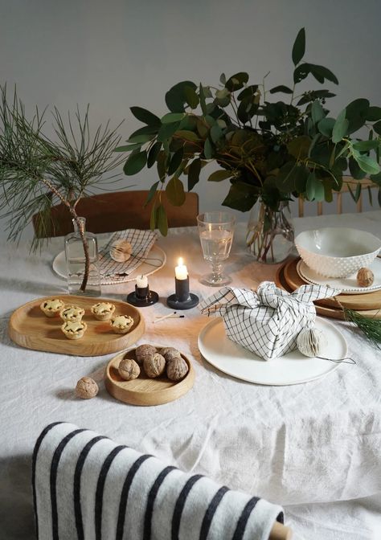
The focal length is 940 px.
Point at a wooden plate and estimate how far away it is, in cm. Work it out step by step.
Position in the image: (53, 336)
Edge pixels: (8, 328), (143, 329)
Size in the image = √((143 − 8)² + (329 − 328)²) = 135 px
True size ≈ 25.3 cm
Distance from the camera = focal length × true size / size in the image = 940 × 25.3 / 135 = 176.2 cm
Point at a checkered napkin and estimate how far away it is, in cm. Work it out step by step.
Position in the image: (267, 315)
Edge pixels: (202, 312), (339, 291)
Size in the image = √((339 − 202)² + (312 − 291)²) = 139 px
True size ≈ 24.9 cm
Distance from the camera = focal length × true size / size in the image = 940 × 24.9 / 139 = 168.4 cm
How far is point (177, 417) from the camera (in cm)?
155.1
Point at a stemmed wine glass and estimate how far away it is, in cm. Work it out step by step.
Position in the image: (215, 244)
Edge pixels: (215, 286), (216, 211)
Size in the image = √((216 − 215)² + (286 − 211)²) = 75 px
True size ≈ 15.7 cm
Distance from the camera = focal length × true size / size in the image = 940 × 15.7 / 75 = 196.8 cm
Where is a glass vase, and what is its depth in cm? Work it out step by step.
Position in the image: (81, 262)
Edge pixels: (79, 218), (85, 295)
Size in the image = √((85 − 79)² + (295 − 218)²) = 77 px
True size ≈ 15.9 cm
Distance from the camera = focal length × true size / size in the image = 940 × 15.9 / 77 = 194.1 cm
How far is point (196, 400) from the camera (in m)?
1.59
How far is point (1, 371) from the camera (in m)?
1.67
